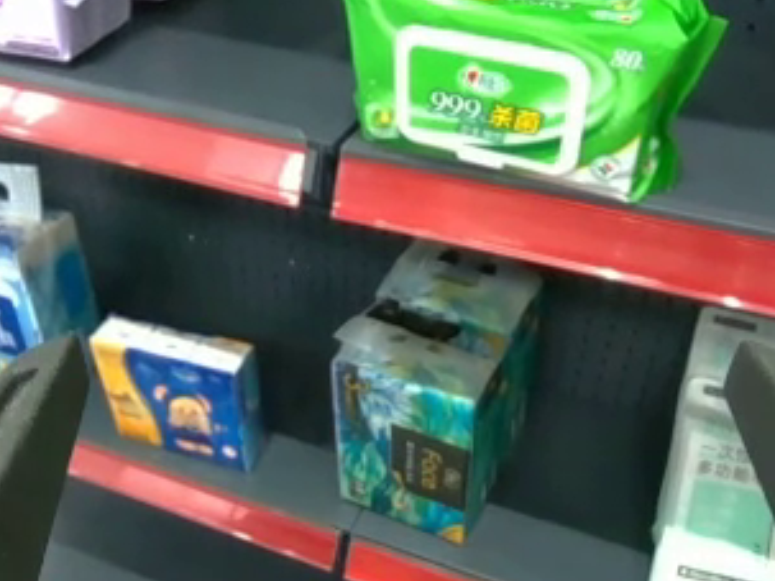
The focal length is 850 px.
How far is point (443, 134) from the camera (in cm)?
50.1
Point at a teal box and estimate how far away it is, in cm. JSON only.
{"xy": [11, 272], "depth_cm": 79.9}
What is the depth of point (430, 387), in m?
0.67
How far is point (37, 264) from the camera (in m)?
0.81
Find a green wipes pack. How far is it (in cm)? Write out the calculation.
Pixel: (530, 72)
Edges: (351, 23), (682, 102)
Size in pixels = √((682 − 351)² + (102 − 23)²) = 340 px
Physical size ≈ 19.0 cm
Distance = focal length × physical size ÷ size in pixels = 850 × 19.0 ÷ 340 = 47.5 cm
